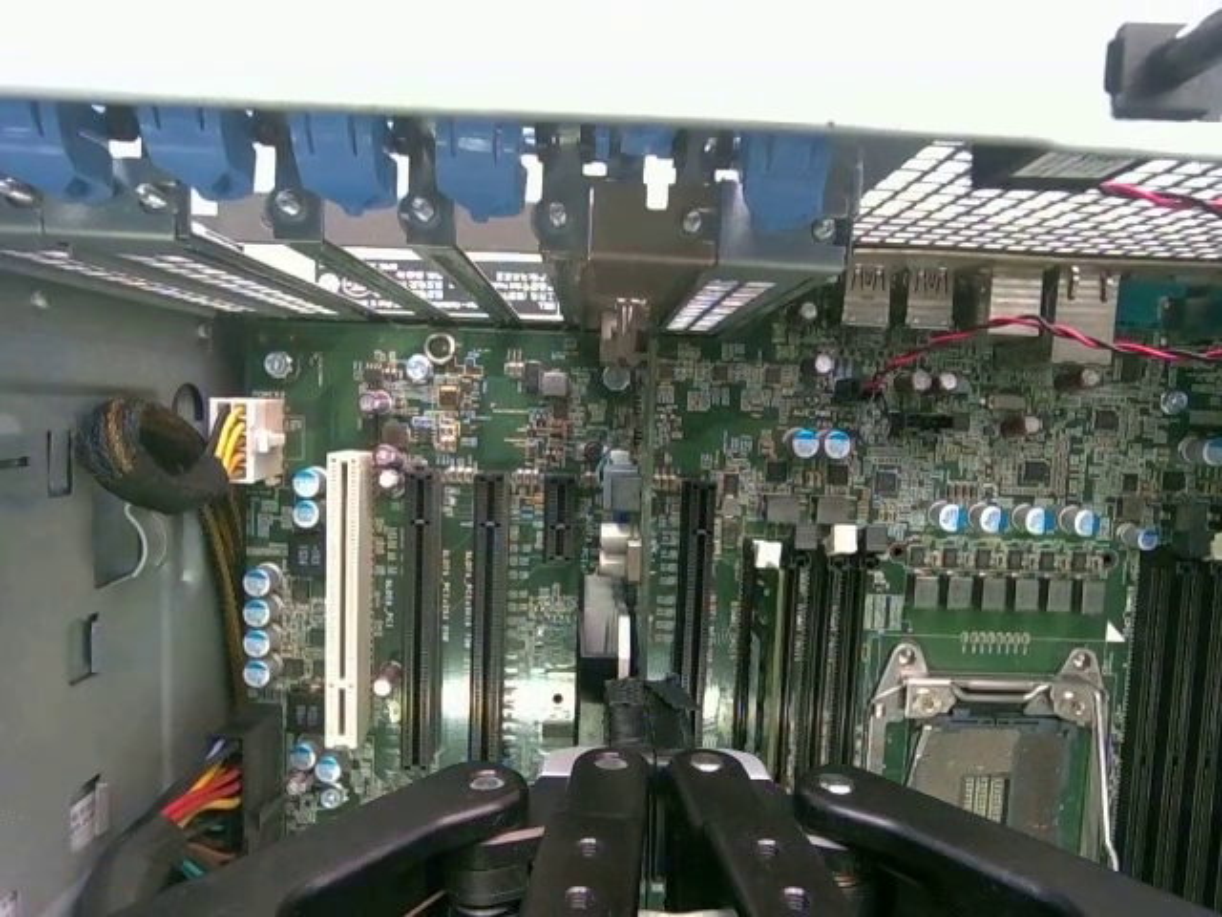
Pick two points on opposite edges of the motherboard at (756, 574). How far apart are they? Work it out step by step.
Real size ≈ 27.3 cm
Edges: (249, 554), (1136, 589)
Apparent size = √((1136 - 249)² + (589 - 554)²) = 888 px
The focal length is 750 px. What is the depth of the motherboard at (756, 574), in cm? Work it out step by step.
Distance from the camera = focal length × real size / apparent size = 750 × 27.3 / 888 = 23.1 cm
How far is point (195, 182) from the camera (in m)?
0.10
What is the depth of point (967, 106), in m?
0.07
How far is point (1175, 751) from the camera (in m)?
0.23
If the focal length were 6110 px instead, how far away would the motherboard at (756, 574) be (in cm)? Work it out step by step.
Distance from the camera = focal length × real size / apparent size = 6110 × 27.3 / 888 = 187.8 cm
